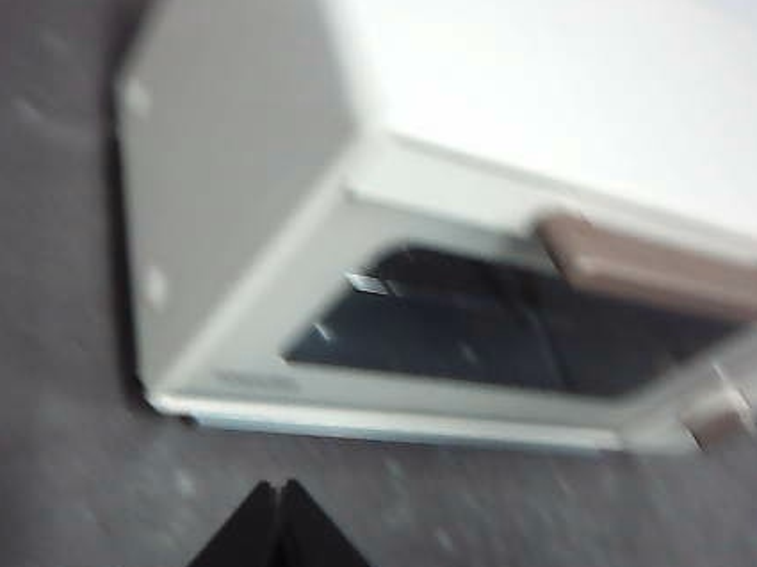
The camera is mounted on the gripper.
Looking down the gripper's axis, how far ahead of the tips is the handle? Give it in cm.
15.2 cm
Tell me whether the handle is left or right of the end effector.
Right
